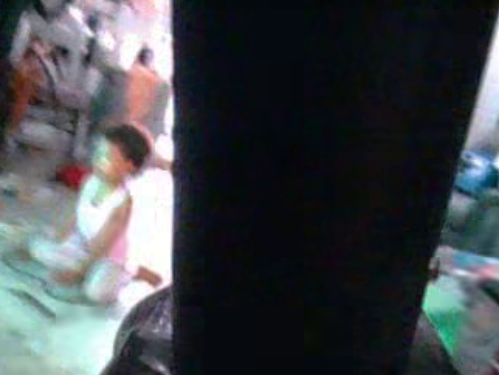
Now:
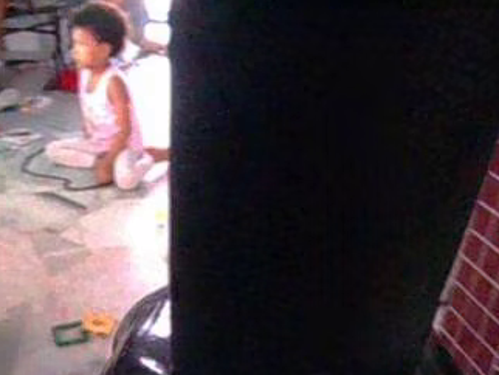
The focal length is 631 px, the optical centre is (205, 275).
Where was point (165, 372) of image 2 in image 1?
on the gripper
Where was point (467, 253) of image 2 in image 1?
out of view
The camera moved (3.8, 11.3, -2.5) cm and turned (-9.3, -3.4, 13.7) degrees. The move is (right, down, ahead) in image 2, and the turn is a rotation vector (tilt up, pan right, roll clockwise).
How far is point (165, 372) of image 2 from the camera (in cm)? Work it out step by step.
Same point in image 1: it moves with the camera, so can't triangulate
Depth by eye ≈ 6.6 cm
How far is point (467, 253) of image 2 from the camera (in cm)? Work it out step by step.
Same point in image 1: out of view, so can't triangulate
Depth by eye ≈ 100.4 cm
